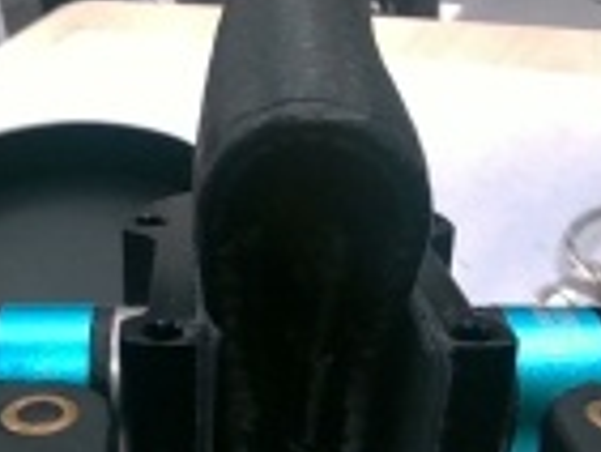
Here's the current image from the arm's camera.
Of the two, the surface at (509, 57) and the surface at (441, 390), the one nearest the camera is the surface at (441, 390).
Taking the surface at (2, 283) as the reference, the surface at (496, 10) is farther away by 79 inches.
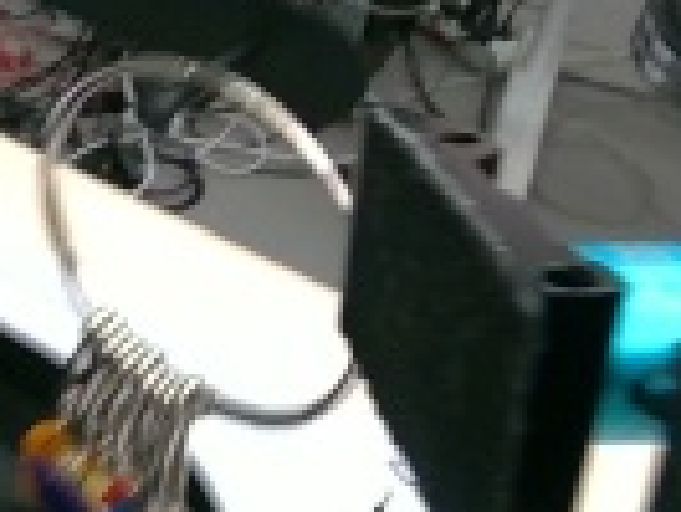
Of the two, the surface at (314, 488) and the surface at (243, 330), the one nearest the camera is the surface at (314, 488).
